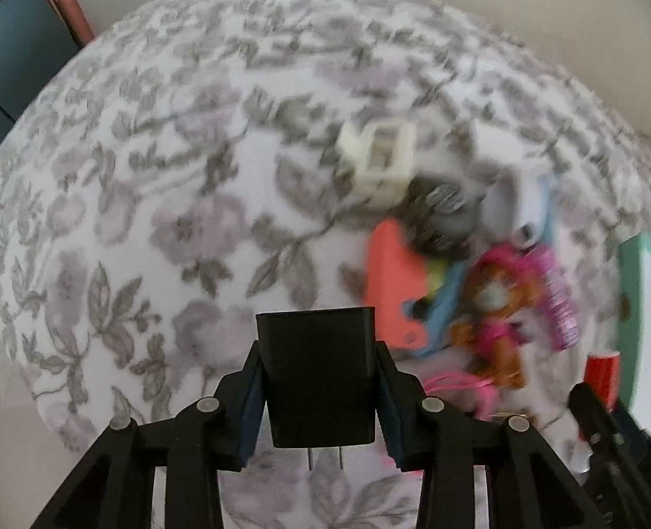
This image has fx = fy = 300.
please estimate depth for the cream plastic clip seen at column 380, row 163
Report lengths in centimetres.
Approximately 17.1 cm.
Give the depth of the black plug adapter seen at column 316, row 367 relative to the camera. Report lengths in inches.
3.8 in from the camera.
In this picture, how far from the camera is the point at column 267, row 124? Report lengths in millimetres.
Looks like 211 mm.
